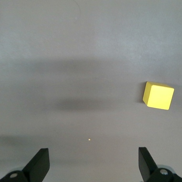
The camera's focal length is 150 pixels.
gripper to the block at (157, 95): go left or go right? Should be right.
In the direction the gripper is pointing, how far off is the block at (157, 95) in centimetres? About 16.4 cm.
